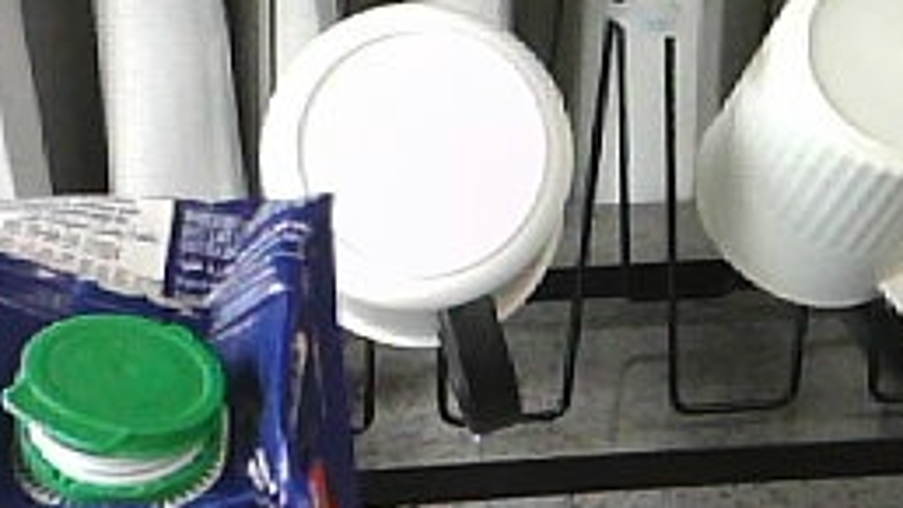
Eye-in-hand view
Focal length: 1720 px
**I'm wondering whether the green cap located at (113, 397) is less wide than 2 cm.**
no

